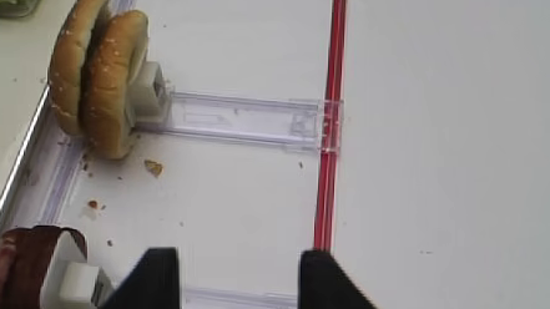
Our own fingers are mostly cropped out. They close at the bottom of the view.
How far must the fingertips go to be at the red strip at x=324, y=218? A rough figure will do. Around 25 centimetres to the red strip at x=324, y=218.
